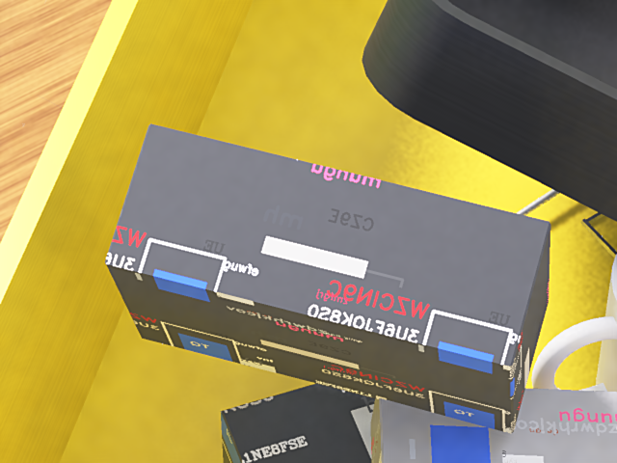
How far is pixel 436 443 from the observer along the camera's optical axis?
114.1 centimetres

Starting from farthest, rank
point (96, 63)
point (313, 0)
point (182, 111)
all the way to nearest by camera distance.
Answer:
point (313, 0), point (182, 111), point (96, 63)

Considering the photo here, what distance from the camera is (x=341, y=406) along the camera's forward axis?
119.2cm

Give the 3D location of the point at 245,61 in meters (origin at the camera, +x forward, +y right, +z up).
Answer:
(1.390, -0.032, 0.087)

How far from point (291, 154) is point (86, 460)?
0.663 ft

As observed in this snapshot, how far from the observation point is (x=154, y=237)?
3.522 ft

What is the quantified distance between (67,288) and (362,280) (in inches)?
7.00

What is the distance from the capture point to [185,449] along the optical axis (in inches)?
49.13

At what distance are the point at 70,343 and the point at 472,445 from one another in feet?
0.635

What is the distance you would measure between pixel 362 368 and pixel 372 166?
0.250 metres

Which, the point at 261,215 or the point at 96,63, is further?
the point at 96,63

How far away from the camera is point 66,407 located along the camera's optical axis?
4.043 feet

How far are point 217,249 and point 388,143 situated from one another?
30.1 centimetres

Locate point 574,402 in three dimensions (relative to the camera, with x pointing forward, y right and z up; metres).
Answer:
(1.161, 0.113, -0.073)

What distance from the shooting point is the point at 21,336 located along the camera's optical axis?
1.134 m

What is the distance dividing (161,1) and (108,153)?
0.258 ft

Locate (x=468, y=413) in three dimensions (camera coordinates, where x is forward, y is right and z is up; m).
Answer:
(1.135, 0.067, -0.076)

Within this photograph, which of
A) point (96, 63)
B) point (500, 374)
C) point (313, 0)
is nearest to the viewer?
point (500, 374)

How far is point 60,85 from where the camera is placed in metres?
1.385

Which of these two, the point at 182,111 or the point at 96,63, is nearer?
the point at 96,63

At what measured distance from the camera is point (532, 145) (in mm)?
1162

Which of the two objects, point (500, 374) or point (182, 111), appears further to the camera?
point (182, 111)

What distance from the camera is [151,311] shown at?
112.2 centimetres
